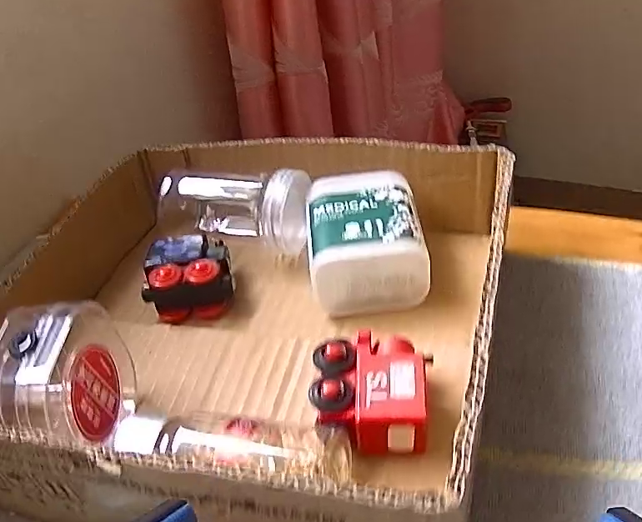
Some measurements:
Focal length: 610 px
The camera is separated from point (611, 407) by 0.28 m.
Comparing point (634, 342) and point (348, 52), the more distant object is point (348, 52).
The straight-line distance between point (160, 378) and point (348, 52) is 0.57 m.
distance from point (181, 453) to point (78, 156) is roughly 0.42 m
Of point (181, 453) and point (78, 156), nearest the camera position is point (181, 453).
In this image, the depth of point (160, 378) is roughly 0.32 m.
